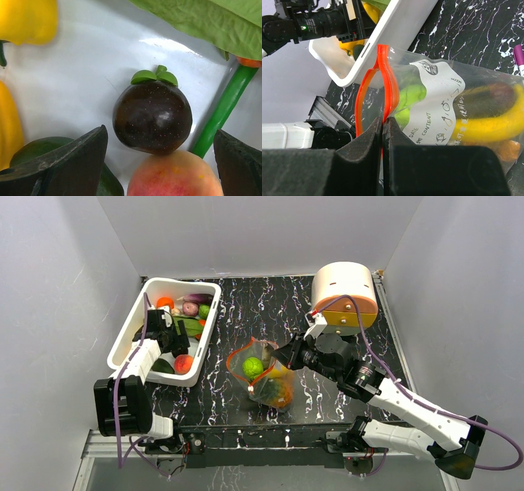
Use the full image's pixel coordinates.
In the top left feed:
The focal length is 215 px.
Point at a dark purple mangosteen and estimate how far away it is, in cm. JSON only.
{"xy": [152, 116], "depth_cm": 15.2}
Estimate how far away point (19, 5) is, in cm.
12.7
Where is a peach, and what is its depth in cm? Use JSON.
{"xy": [174, 188], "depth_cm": 15.5}
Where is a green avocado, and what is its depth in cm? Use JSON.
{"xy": [104, 186], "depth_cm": 17.9}
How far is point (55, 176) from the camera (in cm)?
8.1
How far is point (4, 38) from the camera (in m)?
0.128
